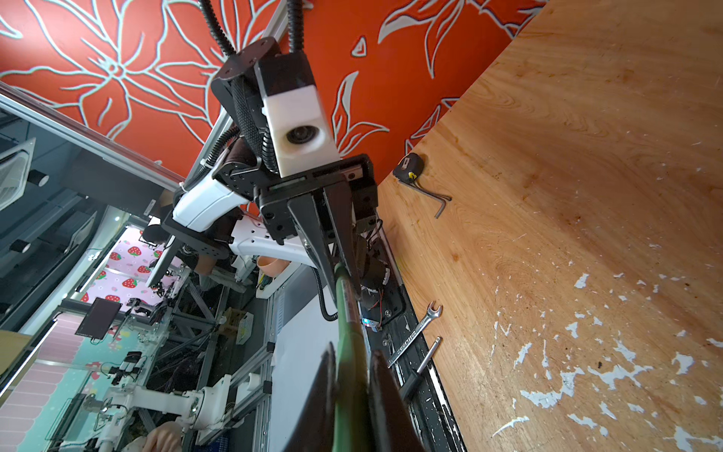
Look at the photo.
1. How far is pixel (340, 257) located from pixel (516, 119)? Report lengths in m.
0.486
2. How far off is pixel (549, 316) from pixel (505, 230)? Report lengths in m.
0.134
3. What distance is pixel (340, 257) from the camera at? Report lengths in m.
0.188
